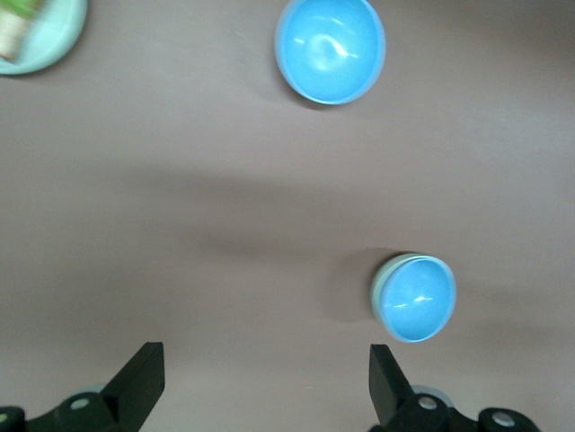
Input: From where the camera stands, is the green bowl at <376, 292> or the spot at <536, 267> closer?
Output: green bowl at <376, 292>
